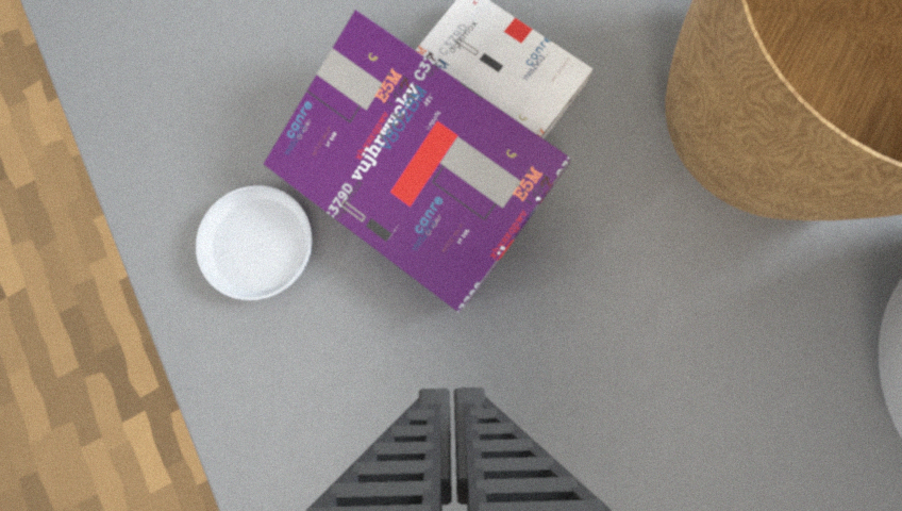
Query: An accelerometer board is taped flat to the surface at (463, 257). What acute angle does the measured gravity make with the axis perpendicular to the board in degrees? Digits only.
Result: 18
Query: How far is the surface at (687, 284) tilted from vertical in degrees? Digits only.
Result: 90
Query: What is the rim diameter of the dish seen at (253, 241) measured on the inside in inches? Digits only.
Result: 2.5
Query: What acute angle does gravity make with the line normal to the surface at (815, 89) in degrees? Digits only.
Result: 0
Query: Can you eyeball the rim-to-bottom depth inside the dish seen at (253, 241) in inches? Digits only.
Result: 0.3
